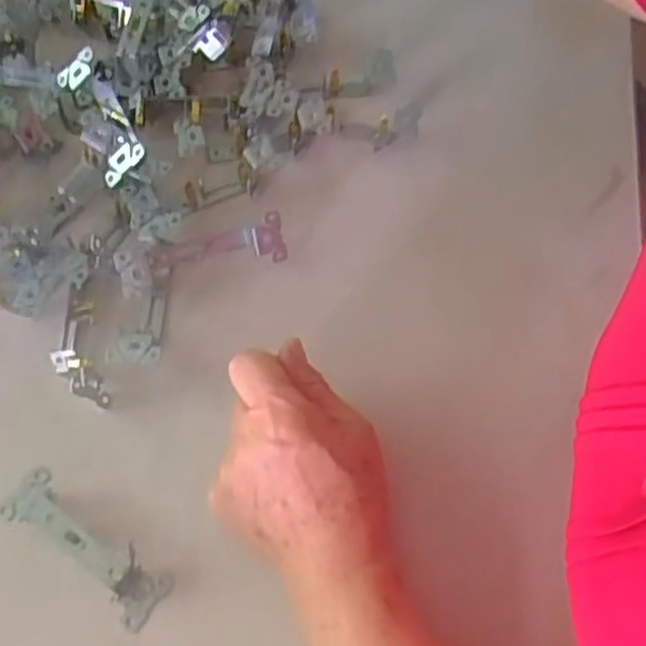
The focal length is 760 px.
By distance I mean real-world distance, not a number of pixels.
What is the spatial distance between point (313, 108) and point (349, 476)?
283mm

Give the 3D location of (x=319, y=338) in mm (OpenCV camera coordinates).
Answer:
(-2, 10, 477)

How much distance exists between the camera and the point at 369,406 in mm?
466

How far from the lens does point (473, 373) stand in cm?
47.8

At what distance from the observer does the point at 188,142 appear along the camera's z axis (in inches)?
20.60

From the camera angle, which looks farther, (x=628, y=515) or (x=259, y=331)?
(x=259, y=331)

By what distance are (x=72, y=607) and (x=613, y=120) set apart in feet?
1.555

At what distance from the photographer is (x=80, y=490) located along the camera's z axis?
430mm

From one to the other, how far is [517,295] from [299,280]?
143mm

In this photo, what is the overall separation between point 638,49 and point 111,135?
38.4 centimetres

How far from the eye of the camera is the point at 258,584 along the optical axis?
0.404 metres

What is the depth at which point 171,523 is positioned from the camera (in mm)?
421

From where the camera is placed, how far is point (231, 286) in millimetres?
489

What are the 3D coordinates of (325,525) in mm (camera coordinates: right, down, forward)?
(1, 97, 364)

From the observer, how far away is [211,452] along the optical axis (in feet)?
1.446

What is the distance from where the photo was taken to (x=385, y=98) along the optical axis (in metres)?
0.559

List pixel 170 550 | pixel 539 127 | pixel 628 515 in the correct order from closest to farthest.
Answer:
pixel 628 515 → pixel 170 550 → pixel 539 127

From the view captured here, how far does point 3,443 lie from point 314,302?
0.204 m

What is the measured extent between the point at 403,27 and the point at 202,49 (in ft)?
0.520

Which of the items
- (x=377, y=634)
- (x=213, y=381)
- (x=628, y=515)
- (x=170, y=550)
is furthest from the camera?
(x=213, y=381)

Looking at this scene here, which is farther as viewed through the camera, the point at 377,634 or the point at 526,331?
the point at 526,331

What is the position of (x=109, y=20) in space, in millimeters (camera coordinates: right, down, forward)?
(-161, -227, 576)
